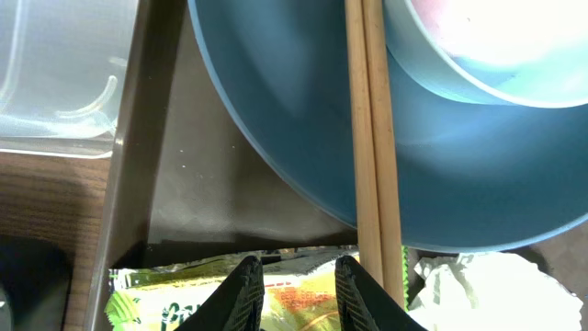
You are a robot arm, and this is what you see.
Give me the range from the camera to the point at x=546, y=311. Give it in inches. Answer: 5.6 in
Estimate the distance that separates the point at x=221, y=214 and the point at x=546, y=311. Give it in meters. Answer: 0.162 m
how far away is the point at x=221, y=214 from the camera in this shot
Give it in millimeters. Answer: 144 mm
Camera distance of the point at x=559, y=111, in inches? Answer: 5.5 in
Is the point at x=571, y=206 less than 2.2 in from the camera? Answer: nope
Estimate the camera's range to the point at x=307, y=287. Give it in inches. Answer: 5.5 in
